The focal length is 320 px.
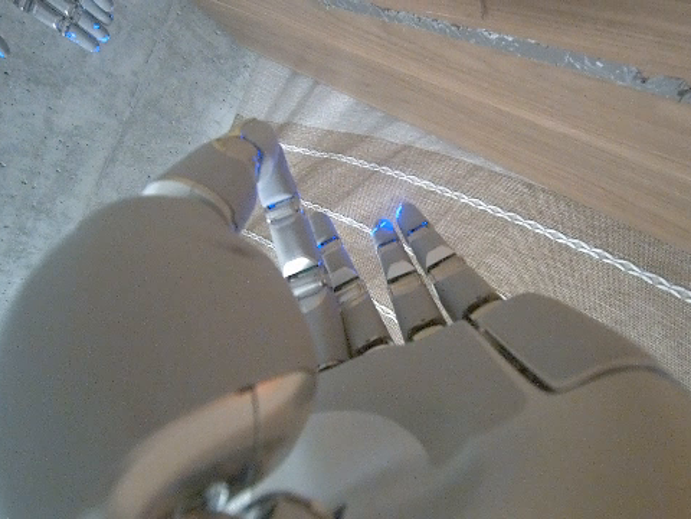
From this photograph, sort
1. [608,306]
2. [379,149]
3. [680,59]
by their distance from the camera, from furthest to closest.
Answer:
1. [379,149]
2. [608,306]
3. [680,59]

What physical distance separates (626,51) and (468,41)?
118mm

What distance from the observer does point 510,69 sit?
0.850 feet

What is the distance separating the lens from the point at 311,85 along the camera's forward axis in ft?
2.314

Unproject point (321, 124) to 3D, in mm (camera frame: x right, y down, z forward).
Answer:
(-46, -254, 676)

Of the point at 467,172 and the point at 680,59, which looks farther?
the point at 467,172

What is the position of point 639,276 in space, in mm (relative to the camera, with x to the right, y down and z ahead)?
(360, 19, 367)

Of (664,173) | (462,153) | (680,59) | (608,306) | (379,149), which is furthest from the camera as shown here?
(379,149)

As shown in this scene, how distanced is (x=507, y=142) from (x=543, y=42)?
0.540 ft

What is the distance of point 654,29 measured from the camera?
159mm

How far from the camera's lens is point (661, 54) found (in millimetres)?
166

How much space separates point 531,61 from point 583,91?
0.140 ft

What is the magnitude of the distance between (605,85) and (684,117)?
0.049 m

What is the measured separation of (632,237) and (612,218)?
36mm

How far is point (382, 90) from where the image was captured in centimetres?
48.8

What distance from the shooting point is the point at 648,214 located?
300 mm

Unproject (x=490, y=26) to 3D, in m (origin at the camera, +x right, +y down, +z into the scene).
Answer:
(0.108, -0.158, 0.234)

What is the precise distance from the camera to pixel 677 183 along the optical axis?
0.240 meters

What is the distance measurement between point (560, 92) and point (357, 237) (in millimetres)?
382

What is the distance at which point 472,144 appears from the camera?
17.31 inches

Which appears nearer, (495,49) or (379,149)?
(495,49)

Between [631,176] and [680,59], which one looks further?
[631,176]

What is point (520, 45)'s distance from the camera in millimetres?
229
